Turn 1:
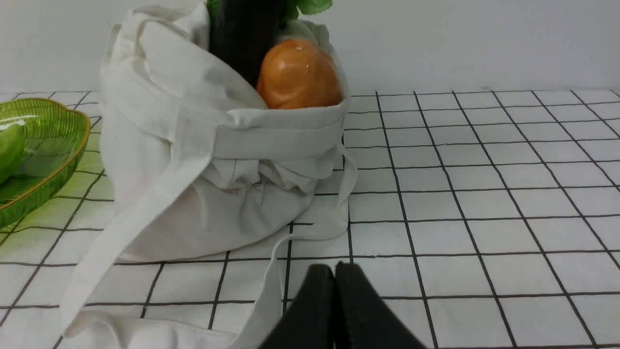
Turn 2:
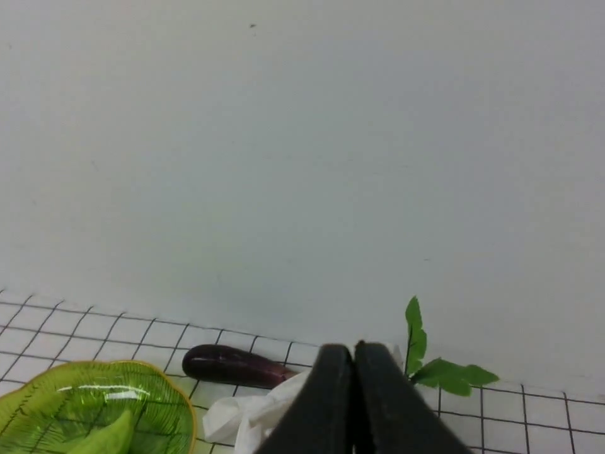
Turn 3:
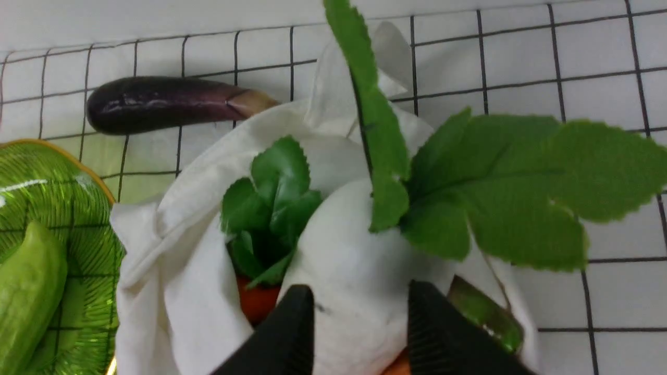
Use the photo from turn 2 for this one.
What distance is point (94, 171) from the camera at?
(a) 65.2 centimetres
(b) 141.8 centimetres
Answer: (a)
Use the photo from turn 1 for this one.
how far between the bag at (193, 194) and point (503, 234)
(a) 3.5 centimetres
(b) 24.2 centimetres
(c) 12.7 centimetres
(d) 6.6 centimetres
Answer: (b)
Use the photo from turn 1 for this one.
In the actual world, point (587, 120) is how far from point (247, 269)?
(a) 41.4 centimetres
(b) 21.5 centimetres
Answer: (a)
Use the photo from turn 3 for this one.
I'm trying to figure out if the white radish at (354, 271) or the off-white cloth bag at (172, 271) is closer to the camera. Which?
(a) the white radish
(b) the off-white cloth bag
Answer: (a)
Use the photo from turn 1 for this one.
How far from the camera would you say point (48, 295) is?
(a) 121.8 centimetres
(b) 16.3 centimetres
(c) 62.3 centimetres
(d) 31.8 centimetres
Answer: (d)
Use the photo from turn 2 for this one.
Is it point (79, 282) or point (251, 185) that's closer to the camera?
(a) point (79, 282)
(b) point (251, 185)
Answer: (b)
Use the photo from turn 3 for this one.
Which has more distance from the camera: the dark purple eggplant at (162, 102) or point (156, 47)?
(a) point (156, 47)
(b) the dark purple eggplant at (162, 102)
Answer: (a)
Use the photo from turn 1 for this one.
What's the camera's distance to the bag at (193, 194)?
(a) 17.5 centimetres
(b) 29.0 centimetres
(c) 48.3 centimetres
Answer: (b)
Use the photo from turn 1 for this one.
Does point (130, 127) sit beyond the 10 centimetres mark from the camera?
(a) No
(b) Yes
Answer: (b)
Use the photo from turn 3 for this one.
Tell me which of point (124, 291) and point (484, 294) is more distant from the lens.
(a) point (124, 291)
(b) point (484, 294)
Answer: (a)
